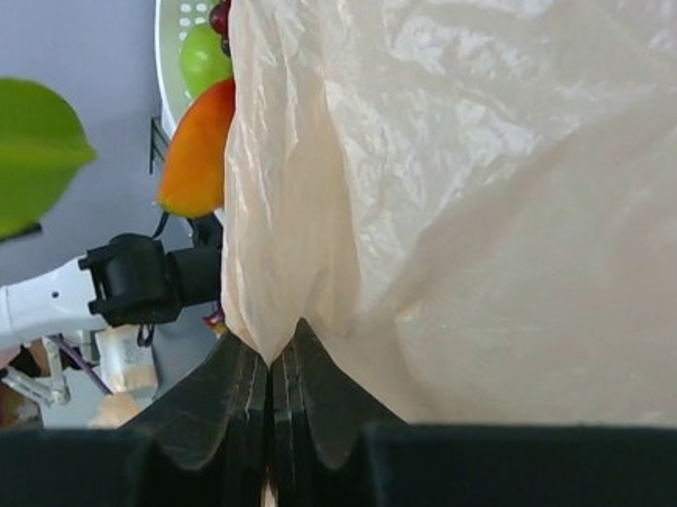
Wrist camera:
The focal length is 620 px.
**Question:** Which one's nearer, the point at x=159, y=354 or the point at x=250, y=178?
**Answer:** the point at x=250, y=178

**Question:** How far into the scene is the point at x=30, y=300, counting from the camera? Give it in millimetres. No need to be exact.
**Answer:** 552 millimetres

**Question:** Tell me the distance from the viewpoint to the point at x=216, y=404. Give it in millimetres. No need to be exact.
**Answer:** 85 millimetres

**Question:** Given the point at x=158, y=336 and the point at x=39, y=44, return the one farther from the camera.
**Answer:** the point at x=158, y=336

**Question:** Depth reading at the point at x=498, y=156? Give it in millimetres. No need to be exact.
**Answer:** 198 millimetres

